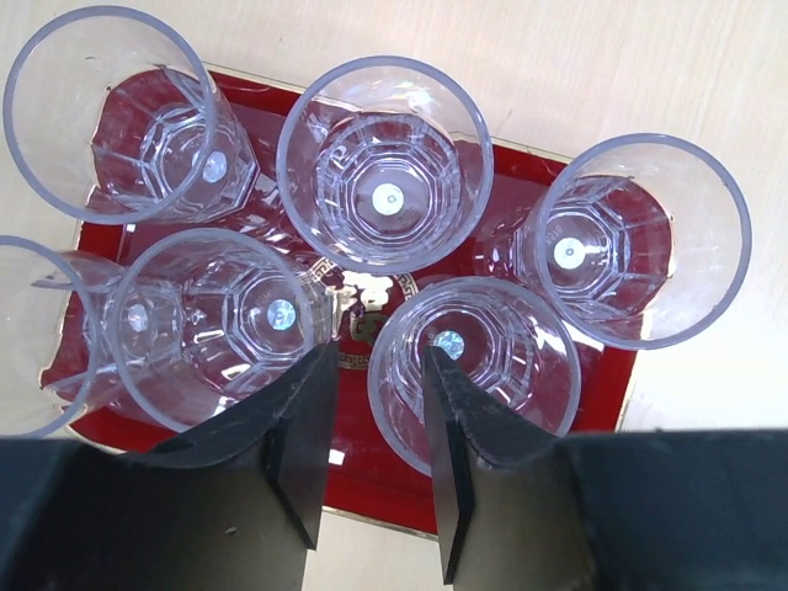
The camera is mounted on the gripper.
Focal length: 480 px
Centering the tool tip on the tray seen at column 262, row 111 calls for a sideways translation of 5.2 centimeters to the left.
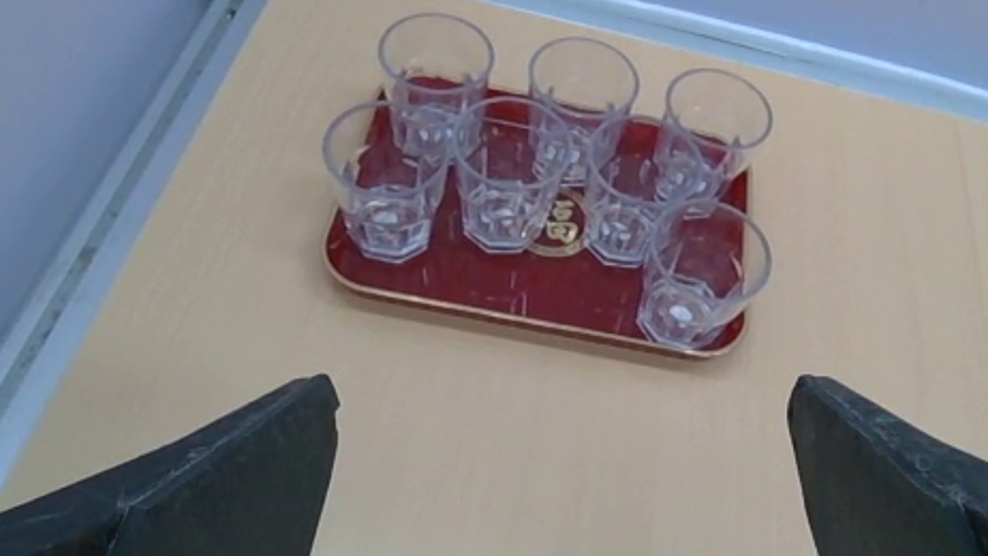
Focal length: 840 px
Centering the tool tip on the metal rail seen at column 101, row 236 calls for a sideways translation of 27.1 centimeters to the left.
